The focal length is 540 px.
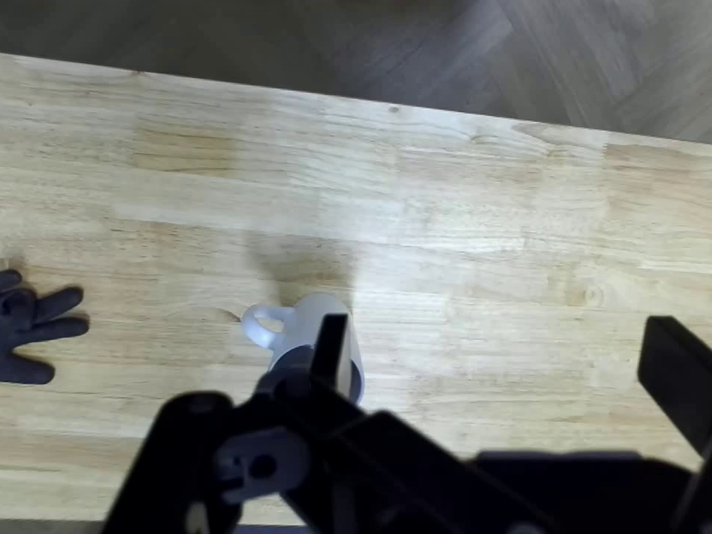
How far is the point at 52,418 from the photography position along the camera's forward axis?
623mm

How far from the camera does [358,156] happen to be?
53.1 cm

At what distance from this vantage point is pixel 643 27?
3.881ft

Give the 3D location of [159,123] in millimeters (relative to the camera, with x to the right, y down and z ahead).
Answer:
(-180, -132, 518)

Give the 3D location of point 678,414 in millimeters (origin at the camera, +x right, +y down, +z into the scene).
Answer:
(83, 38, 134)

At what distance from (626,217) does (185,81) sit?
45.8cm

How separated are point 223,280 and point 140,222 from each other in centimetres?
9.7

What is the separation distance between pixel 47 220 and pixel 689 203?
0.649 metres

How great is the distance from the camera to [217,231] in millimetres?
554

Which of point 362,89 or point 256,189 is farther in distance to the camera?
point 362,89

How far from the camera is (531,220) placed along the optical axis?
557 millimetres

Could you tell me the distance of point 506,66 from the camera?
47.52 inches

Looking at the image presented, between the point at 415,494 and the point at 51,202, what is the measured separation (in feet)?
1.829

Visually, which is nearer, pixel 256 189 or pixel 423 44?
pixel 256 189

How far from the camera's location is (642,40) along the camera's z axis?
3.912 ft

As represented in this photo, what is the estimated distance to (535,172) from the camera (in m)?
0.539

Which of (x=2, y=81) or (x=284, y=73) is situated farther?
(x=284, y=73)
